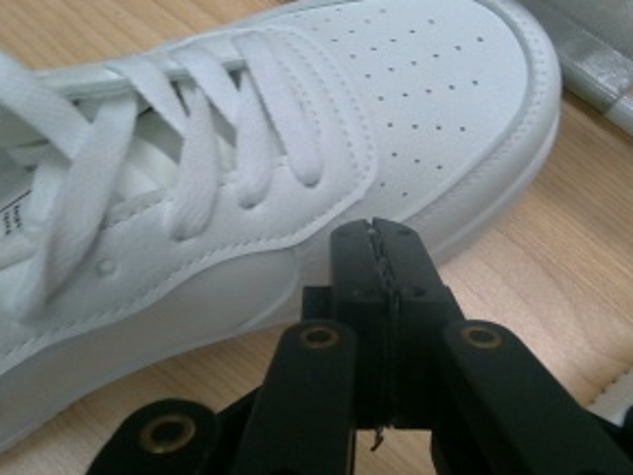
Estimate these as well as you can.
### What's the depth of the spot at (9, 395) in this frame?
~10.2 centimetres.

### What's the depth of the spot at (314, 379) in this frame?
~6.2 centimetres.

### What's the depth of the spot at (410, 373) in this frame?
~7.8 centimetres.

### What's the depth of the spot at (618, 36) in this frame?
~19.2 centimetres.

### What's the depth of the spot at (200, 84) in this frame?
~11.3 centimetres.

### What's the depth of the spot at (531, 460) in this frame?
~4.8 centimetres.

